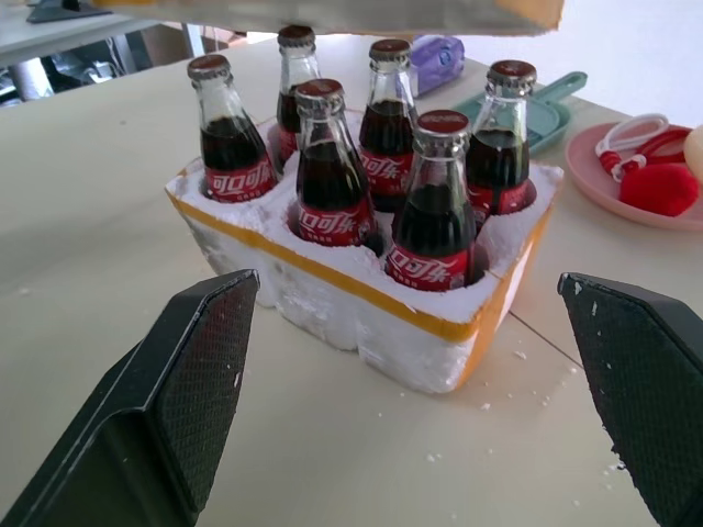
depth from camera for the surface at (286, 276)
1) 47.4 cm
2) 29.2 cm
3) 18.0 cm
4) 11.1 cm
2

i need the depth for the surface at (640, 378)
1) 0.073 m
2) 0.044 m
1

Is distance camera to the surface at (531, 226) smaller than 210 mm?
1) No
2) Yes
1

